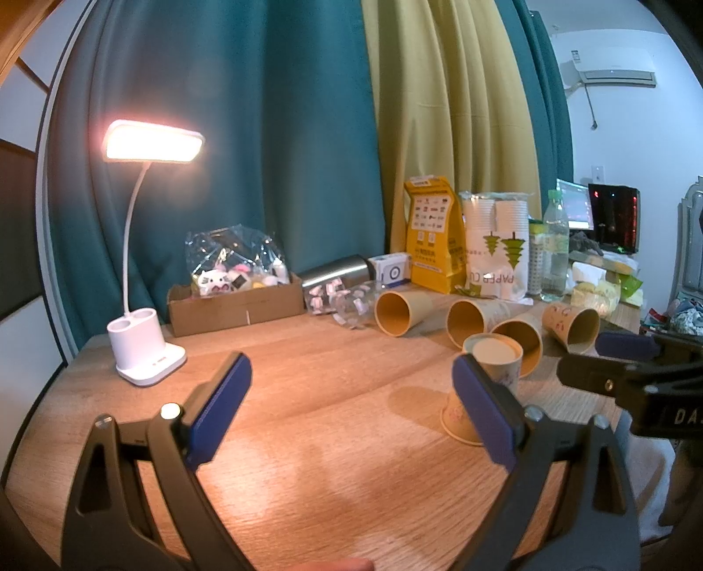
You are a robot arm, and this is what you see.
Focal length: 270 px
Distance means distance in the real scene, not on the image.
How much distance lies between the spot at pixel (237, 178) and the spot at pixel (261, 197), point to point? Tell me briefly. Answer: Straight line: 0.073 m.
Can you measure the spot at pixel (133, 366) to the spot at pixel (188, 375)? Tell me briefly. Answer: About 0.088 m, straight-line.
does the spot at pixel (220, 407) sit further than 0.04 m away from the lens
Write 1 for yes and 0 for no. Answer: 1
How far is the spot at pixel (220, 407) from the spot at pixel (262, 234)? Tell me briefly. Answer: That's roughly 0.495 m.
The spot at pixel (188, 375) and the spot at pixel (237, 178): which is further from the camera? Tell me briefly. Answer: The farther one is the spot at pixel (237, 178).
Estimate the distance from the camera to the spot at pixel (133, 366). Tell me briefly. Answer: That's 0.269 m.
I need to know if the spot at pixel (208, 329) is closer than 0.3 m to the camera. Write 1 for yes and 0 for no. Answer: 0
